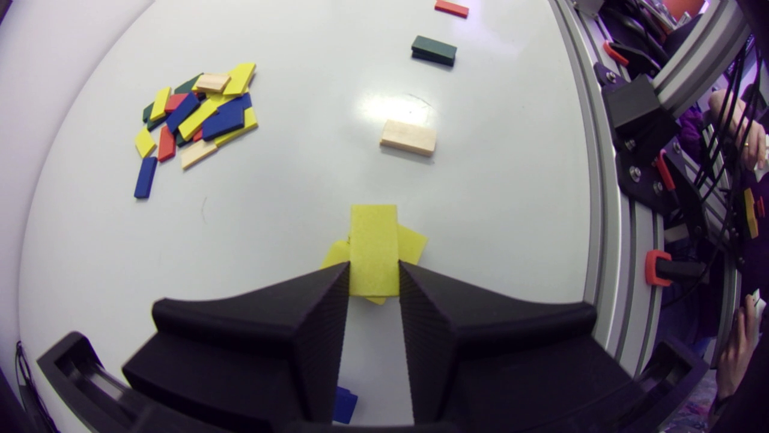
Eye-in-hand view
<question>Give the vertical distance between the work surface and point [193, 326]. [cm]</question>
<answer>Point [193, 326] is 13.2 cm above the work surface.</answer>
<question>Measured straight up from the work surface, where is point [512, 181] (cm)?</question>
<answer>Relative to the work surface, the height of point [512, 181] is 0.0 cm.</answer>
